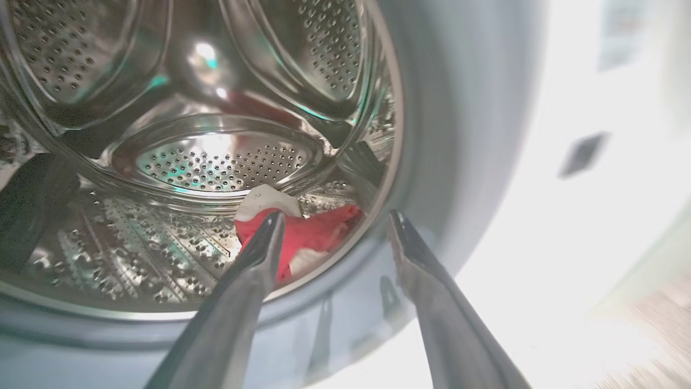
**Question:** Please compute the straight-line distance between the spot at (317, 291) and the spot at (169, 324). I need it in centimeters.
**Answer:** About 13.9 cm.

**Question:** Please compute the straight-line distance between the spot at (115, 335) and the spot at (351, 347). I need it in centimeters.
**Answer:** About 19.3 cm.

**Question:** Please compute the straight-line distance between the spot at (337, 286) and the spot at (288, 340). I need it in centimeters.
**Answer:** About 5.6 cm.

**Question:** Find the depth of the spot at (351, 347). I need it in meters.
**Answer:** About 0.181 m.

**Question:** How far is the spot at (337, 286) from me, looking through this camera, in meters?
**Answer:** About 0.213 m.

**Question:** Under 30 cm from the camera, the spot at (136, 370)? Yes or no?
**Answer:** Yes.

